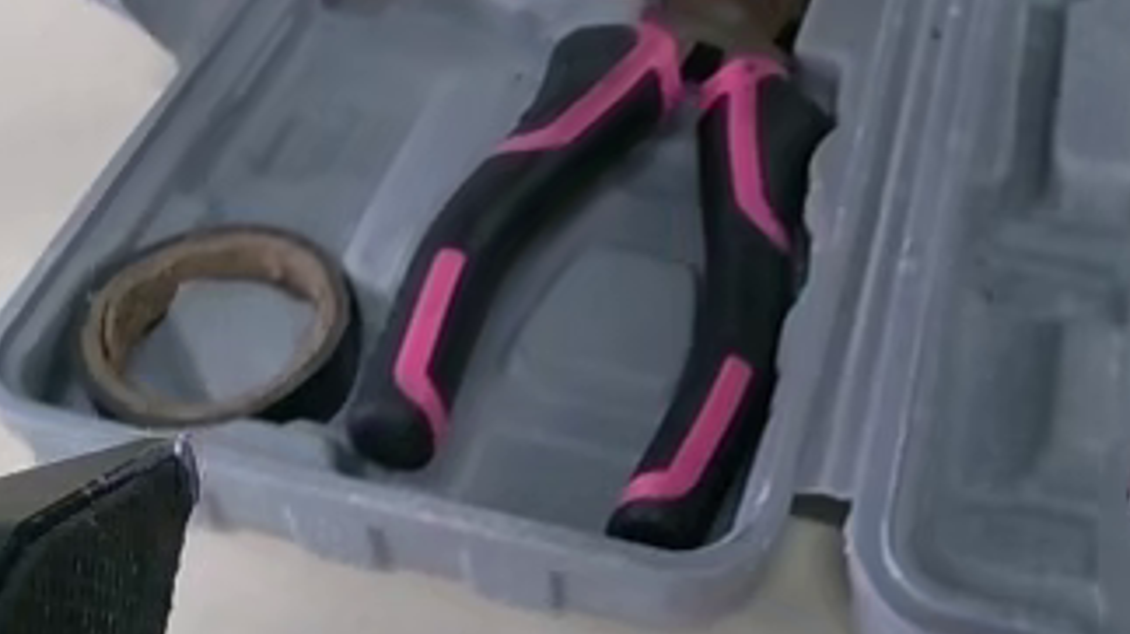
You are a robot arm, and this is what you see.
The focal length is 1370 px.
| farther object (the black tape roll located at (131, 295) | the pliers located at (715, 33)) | The pliers. |
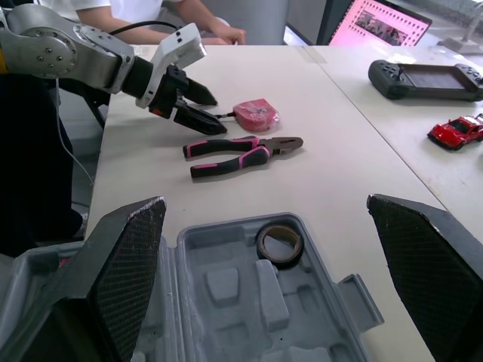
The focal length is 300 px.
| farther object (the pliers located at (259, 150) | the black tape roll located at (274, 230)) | The pliers. |
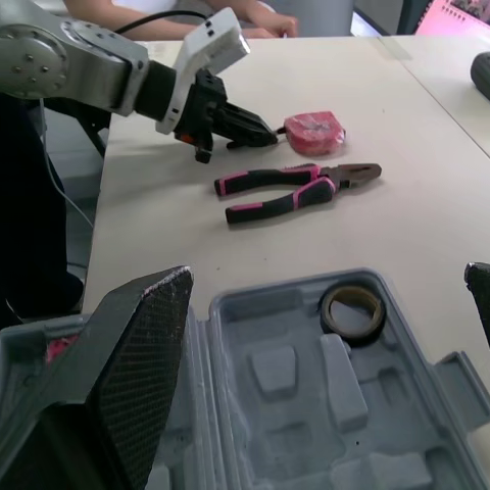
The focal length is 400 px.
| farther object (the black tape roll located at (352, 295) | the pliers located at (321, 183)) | The pliers. |
